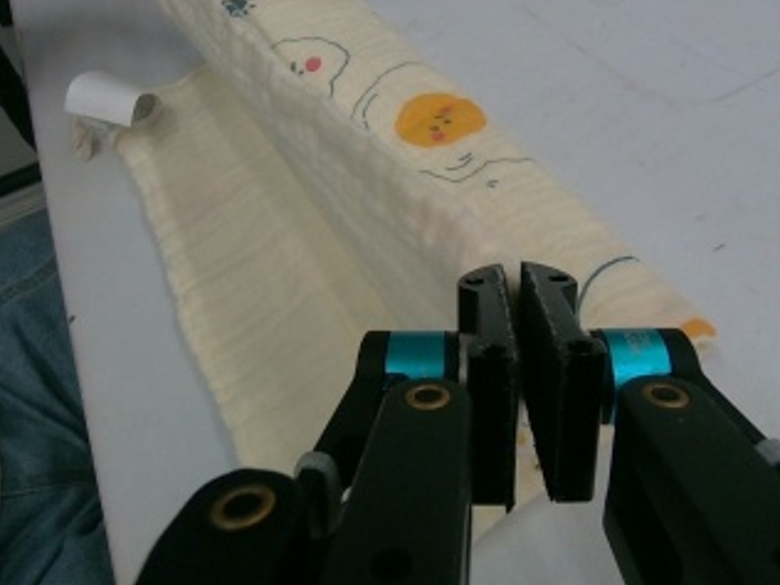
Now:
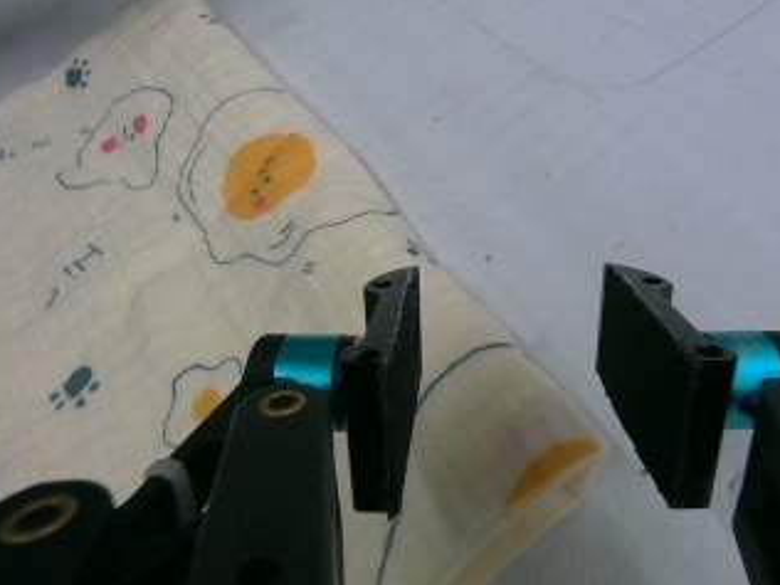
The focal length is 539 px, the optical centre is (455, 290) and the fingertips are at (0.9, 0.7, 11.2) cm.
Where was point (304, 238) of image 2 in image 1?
[485, 165]
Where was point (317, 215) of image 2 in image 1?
[497, 152]
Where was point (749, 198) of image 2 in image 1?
out of view
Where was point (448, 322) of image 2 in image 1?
[593, 241]
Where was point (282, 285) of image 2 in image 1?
[462, 194]
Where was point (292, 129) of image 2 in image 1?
[463, 96]
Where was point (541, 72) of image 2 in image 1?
[632, 87]
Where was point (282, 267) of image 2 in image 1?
[461, 183]
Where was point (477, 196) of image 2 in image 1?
[591, 170]
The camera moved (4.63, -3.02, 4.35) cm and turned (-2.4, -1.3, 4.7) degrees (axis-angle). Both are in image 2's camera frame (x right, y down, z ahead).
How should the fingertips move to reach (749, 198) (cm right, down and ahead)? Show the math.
In image 1: out of view, so can't triangulate
Depth by eye ≈ 15.1 cm
Right of the camera = (x - centre x) * depth / focal length = (749 - 455) * 15.1 / 539 = 8.2 cm
Down from the camera = (y - centre y) * depth / focal length = (198 - 290) * 15.1 / 539 = -2.6 cm
Offset = (right, down, depth) - fingertips = (8.2, -2.6, 15.1) - (0.9, 0.7, 11.2) = (7.3, -3.3, 3.9) cm
Would closing now pinch that exact spot? no
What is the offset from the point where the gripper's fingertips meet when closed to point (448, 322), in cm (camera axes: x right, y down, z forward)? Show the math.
In image 1: (593, 241)
Lens distortion: small
Corrected for the turn = (593, 241) rotated by (2.4, 1.3, -4.7) degrees = (601, 206)
Disparity in x = 601 - 448 = 153 px
Pixels from centre = 601 - 455 = 146 px
Depth = (focal length * move right - pixels from centre * move ahead) / disparity = (539 * 4.63 - 146 * 4.35) / 153 = (2495.57 - 635.1) / 153 = 1860.47 / 153 = 12.2 cm
Right of the camera = (x - centre x) * depth / focal length = (448 - 455) * 12.2 / 539 = -0.2 cm
Down from the camera = (y - centre y) * depth / focal length = (322 - 290) * 12.2 / 539 = 0.7 cm
Offset = (right, down, depth) - fingertips = (-0.2, 0.7, 12.2) - (0.9, 0.7, 11.2) = (-1.1, 0.0, 1.0) cm
Would closing now pinch that exact spot? maybe
